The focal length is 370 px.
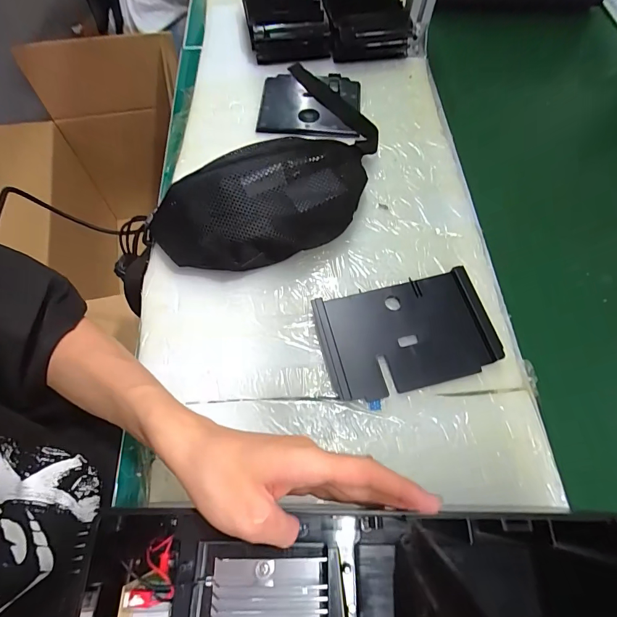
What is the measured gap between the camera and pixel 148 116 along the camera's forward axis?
1106 millimetres

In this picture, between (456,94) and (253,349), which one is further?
(456,94)

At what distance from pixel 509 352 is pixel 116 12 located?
1.204 meters

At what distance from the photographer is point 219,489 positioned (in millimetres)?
211

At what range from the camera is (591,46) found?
2.527 feet

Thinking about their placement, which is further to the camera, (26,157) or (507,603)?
(26,157)

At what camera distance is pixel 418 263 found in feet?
1.517

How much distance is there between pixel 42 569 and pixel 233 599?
15.6cm

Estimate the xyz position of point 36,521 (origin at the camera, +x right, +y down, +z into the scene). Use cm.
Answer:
(-21.0, 16.4, 28.6)

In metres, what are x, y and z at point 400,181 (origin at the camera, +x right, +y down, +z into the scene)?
(0.130, -0.180, 0.524)

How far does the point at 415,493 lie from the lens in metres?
0.213

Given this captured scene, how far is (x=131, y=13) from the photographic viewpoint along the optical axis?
976mm

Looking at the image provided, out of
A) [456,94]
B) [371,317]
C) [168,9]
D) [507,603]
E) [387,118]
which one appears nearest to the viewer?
[507,603]

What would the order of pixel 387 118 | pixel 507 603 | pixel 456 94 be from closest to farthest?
1. pixel 507 603
2. pixel 387 118
3. pixel 456 94

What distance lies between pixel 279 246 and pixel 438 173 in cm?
27.2

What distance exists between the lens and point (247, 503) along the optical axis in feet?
0.680

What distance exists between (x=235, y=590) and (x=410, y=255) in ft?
1.247

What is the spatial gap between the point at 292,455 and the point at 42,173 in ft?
4.058

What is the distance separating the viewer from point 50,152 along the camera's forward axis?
1054 millimetres

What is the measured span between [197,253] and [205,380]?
0.147 metres

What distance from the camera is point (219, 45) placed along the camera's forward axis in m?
0.653

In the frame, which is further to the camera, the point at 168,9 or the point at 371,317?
the point at 168,9

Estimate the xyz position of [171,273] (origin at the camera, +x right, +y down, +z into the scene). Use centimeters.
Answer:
(-16.9, -4.3, 45.8)
